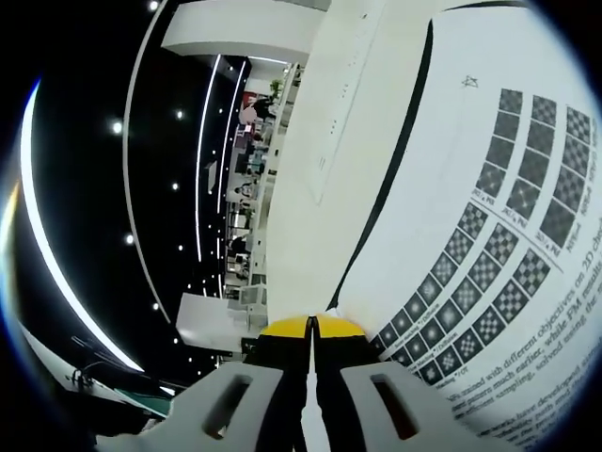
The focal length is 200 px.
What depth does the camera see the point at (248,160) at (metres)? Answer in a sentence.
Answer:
The distance from the camera to the point at (248,160) is 5.007 metres.
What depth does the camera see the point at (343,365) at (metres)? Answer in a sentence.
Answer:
The distance from the camera to the point at (343,365) is 0.064 metres.
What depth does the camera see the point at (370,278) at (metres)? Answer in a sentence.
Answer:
The distance from the camera to the point at (370,278) is 0.106 metres.
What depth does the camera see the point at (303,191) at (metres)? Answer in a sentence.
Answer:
The distance from the camera to the point at (303,191) is 0.333 metres.
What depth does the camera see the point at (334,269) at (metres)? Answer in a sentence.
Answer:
The distance from the camera to the point at (334,269) is 0.179 metres.
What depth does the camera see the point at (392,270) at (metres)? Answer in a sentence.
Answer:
The distance from the camera to the point at (392,270) is 0.089 metres.
